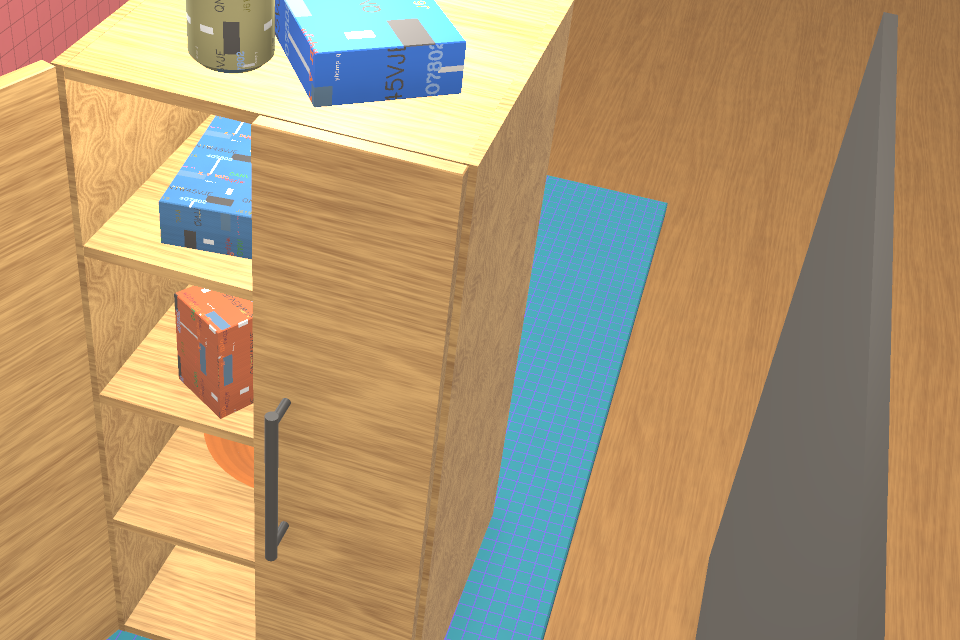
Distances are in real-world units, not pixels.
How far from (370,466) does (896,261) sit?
2.671 m

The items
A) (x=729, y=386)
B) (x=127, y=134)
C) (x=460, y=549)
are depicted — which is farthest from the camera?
(x=729, y=386)

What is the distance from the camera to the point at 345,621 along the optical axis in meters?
1.187

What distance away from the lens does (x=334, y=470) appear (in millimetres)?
1072

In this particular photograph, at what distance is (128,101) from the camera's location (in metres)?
1.036

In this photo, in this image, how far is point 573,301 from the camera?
1.845 m

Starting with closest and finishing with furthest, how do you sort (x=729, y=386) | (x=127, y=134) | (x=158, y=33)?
(x=158, y=33), (x=127, y=134), (x=729, y=386)

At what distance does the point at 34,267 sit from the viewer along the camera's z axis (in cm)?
99.6

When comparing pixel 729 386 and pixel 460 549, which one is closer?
pixel 460 549

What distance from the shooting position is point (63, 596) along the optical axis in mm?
1217

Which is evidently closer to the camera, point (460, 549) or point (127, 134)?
point (127, 134)

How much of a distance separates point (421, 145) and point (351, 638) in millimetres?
526

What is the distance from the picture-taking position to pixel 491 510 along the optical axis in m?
1.482

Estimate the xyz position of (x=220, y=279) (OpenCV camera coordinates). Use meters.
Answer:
(-0.203, -0.032, 1.008)

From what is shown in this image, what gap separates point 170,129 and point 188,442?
0.346 m

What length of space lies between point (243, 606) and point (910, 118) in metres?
3.302

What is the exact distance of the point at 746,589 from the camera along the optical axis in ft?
5.676

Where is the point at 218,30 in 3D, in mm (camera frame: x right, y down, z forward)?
(-186, -206, 915)

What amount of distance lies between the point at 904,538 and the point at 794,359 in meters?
0.963

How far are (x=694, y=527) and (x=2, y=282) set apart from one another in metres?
1.857

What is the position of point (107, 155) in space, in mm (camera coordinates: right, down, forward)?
(-297, -131, 1025)

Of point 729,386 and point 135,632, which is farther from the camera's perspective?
point 729,386

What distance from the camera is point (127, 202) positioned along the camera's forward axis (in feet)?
3.533
